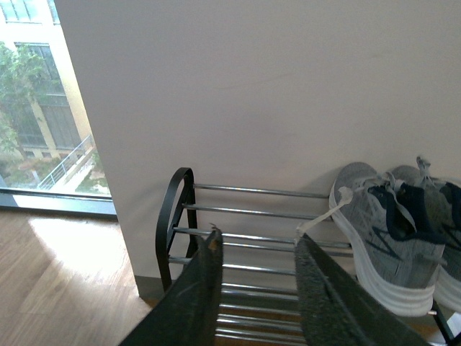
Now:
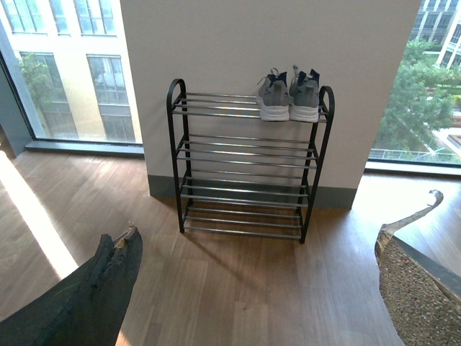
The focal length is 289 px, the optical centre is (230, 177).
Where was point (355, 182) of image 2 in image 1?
hidden
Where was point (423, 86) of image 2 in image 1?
hidden
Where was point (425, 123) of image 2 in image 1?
hidden
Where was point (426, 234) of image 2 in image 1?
hidden
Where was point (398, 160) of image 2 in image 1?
hidden
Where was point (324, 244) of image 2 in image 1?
hidden
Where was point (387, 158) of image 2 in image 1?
hidden
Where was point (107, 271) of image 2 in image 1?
on the gripper
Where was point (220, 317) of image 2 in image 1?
out of view
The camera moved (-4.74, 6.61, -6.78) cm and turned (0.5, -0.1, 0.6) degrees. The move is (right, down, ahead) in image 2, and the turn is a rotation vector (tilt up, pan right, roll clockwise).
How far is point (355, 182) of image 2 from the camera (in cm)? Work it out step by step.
Same point in image 1: hidden, so can't triangulate
Depth ≈ 118.3 cm
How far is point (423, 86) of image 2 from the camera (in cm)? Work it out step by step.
Same point in image 1: hidden, so can't triangulate
Depth ≈ 133.7 cm
